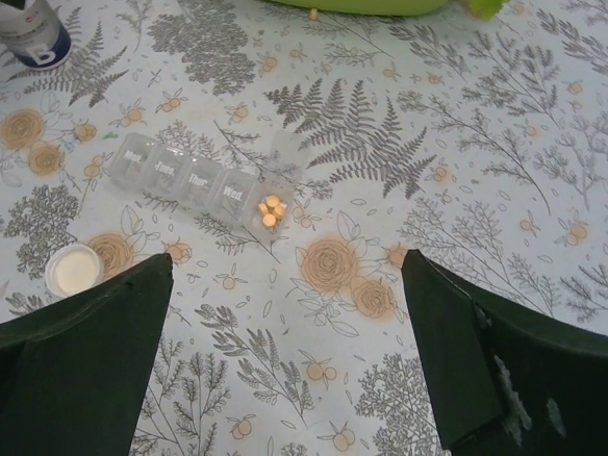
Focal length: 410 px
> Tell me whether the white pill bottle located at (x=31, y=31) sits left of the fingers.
Yes.
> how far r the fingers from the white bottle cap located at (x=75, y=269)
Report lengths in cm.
23.0 cm.
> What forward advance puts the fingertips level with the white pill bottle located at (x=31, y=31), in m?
0.246 m.
